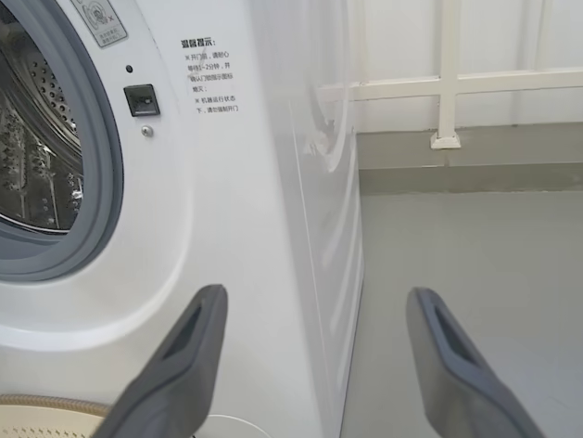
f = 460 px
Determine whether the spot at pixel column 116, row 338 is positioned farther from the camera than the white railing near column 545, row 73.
No.
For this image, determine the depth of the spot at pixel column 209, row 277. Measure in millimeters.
367 millimeters.
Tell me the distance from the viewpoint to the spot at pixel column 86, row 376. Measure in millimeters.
478 millimeters.
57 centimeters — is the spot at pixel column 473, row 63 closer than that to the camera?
No.
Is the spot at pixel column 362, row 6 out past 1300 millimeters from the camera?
No.
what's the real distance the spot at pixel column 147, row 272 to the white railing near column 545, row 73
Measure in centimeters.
94.8 centimeters.
